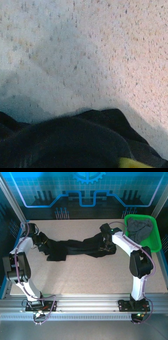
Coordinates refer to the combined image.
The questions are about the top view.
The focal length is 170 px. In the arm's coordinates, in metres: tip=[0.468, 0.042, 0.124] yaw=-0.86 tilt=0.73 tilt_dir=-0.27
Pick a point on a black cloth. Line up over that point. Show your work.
Black cloth: pixel (55, 148)
Going straight down, the gripper lands at: (50, 128)
Gap right in the image ≈ -0.027 m (measured parallel to the ground, though from here the point appears right of the landing spot)
Gap up in the image ≈ 0.013 m (measured parallel to the ground, though from here the point appears below the landing spot)
Image right, in the arm's axes = (cos(yaw), sin(yaw)) = (cos(-0.86), sin(-0.86)) = (0.652, -0.758)
Image up, in the arm's axes = (-sin(yaw), cos(yaw)) = (0.758, 0.652)
Move = gap right × image right + gap up × image up = -0.027 × (0.652, -0.758) + 0.013 × (0.758, 0.652) = (-0.008, 0.029) m
Goal = tip + move = (0.468, 0.042) + (-0.008, 0.029) = (0.460, 0.071) m
Distance to move = √((-0.008)² + 0.029²) = 0.030 m
Lined up to begin with (within 0.02 m)? 0.030 ≥ 0.02, so no
